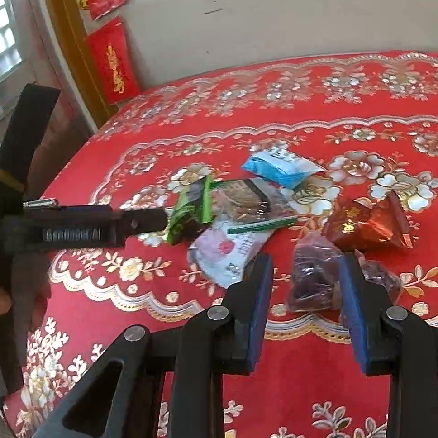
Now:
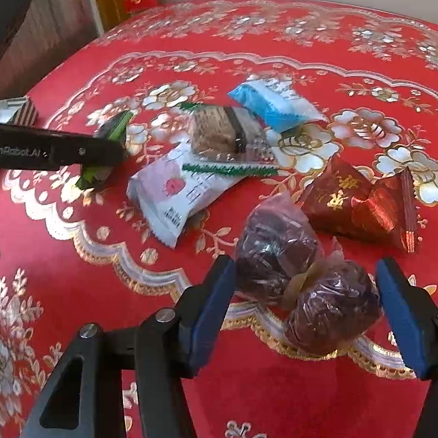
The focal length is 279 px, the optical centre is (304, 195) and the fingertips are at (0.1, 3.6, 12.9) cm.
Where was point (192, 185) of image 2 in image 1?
[240, 243]
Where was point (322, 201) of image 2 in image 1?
[339, 230]
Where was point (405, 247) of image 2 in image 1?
[405, 246]
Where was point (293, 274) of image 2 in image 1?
[335, 282]
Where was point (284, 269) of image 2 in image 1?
[329, 281]
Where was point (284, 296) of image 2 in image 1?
[333, 299]
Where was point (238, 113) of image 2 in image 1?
[256, 182]
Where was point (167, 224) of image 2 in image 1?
[229, 276]
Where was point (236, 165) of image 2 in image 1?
[266, 222]
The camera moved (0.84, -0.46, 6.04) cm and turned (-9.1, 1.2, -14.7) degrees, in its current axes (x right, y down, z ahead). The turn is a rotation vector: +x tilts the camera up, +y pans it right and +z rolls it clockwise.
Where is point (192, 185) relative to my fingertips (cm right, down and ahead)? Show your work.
Match in image 1: (240, 243)
Lens distortion: too large to triangulate
Estimated depth ≈ 16.3 cm
Right of the camera ≈ -6.9 cm
Down from the camera ≈ -0.6 cm
Offset = (right, down, depth) - fingertips = (-6.9, -0.6, 16.3) - (0.1, 3.6, 12.9) = (-7.0, -4.2, 3.4) cm
If I closed now, would that point be between the fingertips? no
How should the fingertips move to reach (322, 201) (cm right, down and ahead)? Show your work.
Match in image 1: (339, 230)
Lens distortion: small
Corrected for the turn = (339, 230) rotated by (9.1, -1.2, 14.7) degrees = (329, 193)
Disparity in y = 193 - 201 = -8 px, too small to triangulate
Estimated depth ≈ 15.5 cm
Right of the camera = (x - centre x) · depth / focal length = (322 - 304) · 15.5 / 279 = 1.0 cm
Down from the camera = (y - centre y) · depth / focal length = (201 - 195) · 15.5 / 279 = 0.3 cm
Offset = (right, down, depth) - fingertips = (1.0, 0.3, 15.5) - (0.1, 3.6, 12.9) = (0.9, -3.3, 2.6) cm
If I closed now, would that point be between the fingertips? no
